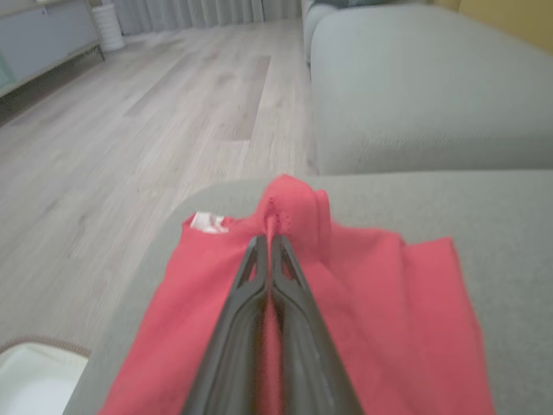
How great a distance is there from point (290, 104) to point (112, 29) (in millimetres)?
2235

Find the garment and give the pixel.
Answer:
(296, 208)

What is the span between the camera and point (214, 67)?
6.389ft

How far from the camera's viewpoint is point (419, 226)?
0.847 ft

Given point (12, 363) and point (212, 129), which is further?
point (212, 129)

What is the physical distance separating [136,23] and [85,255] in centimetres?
342.4

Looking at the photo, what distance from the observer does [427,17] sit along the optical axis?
3.194 feet

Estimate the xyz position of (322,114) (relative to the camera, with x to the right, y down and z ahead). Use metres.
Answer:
(0.116, -0.232, 0.720)

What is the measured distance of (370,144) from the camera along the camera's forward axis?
475mm

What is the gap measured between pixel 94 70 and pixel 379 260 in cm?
279.6

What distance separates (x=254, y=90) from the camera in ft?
5.121

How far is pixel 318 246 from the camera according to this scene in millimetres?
138

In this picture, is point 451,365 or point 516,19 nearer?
point 451,365

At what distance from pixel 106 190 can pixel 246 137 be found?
57.1cm

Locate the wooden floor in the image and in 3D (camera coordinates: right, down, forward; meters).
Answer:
(72,144), at (-0.942, -0.291, 1.267)

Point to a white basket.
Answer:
(15,380)

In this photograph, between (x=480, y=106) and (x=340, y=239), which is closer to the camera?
(x=340, y=239)

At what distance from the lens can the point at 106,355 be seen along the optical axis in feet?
0.690

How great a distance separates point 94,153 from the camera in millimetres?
1185

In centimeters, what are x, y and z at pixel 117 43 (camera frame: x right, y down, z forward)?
(-148.6, -154.0, 260.3)

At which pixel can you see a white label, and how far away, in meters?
(207,221), 0.231 meters
